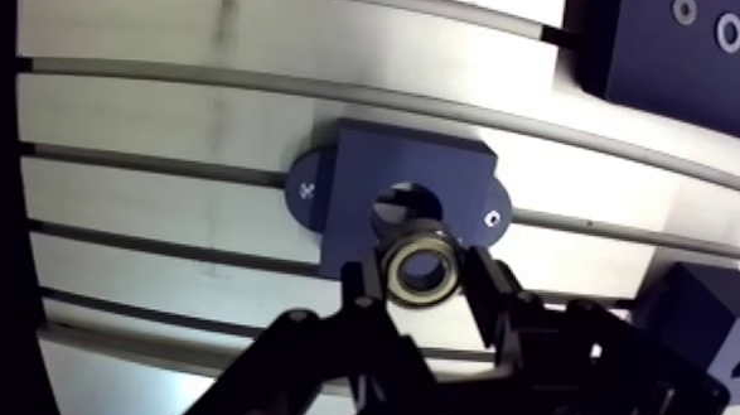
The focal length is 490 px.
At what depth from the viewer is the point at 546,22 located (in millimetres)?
219

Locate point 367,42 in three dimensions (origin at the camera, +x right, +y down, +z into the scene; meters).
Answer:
(-0.001, -0.078, 0.221)

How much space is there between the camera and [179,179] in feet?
0.794

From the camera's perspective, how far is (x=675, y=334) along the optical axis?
0.267 meters

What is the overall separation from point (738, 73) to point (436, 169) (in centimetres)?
20.6

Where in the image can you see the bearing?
(422,270)

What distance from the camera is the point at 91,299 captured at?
0.274m

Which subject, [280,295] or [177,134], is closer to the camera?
[177,134]

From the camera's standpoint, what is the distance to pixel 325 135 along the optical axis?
238 mm

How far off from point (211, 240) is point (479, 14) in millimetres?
186

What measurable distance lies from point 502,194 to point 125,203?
0.672 ft

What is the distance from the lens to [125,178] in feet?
0.786

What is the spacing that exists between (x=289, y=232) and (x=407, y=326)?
0.093 m

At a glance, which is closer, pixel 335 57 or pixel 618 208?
pixel 335 57

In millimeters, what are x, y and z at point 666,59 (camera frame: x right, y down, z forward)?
(164, -81, 222)

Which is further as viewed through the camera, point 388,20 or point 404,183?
point 404,183

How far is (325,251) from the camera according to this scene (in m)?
0.235

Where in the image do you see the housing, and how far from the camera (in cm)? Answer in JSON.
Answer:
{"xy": [356, 184], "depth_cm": 22.2}

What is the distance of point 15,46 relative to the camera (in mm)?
203
